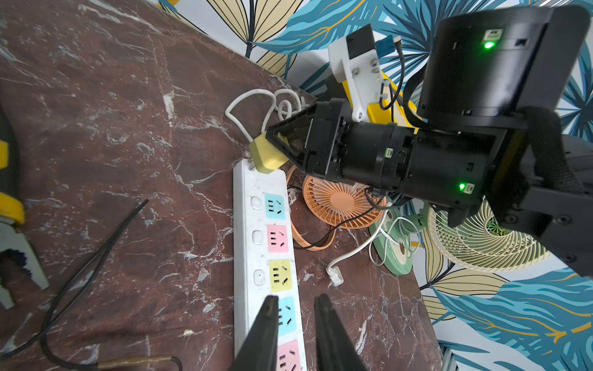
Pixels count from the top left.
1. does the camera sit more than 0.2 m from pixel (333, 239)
Yes.
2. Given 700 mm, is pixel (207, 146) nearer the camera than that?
Yes.
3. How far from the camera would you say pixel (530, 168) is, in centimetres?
13.2 cm.
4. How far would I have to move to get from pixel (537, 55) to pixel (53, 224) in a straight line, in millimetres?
347 mm.
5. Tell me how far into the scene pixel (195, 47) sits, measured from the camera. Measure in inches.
13.1 in.
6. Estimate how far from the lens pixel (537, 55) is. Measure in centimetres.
11.7 cm.
